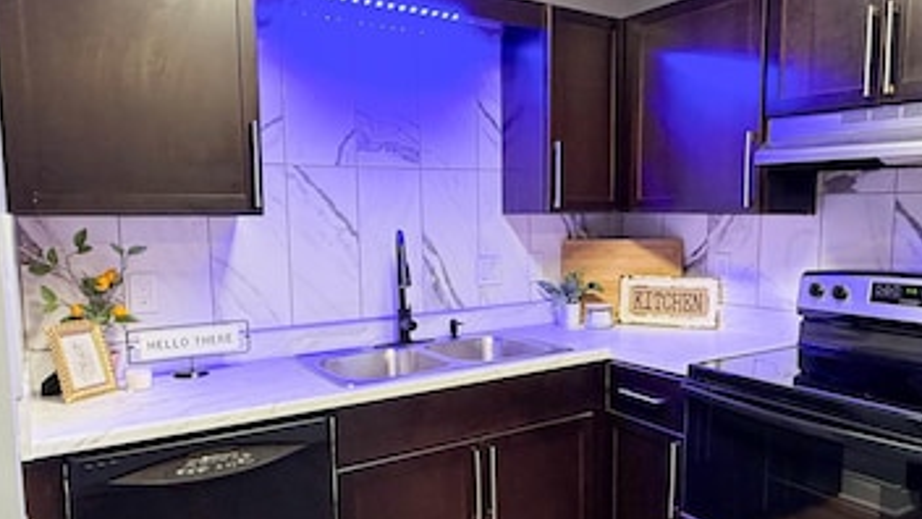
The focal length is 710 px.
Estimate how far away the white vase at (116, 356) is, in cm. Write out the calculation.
Edge pixels: (107, 324), (124, 387)
True span ≈ 18.4 cm
Span in the image = √((124 − 107)² + (387 − 324)²) = 65 px
Distance = focal length × true span / span in the image = 710 × 18.4 / 65 = 201.0 cm
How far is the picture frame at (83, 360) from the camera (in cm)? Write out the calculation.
Edge pixels: (70, 319), (90, 398)
True span ≈ 21.3 cm
Span in the image = √((90 − 70)² + (398 − 319)²) = 81 px
Distance = focal length × true span / span in the image = 710 × 21.3 / 81 = 186.7 cm
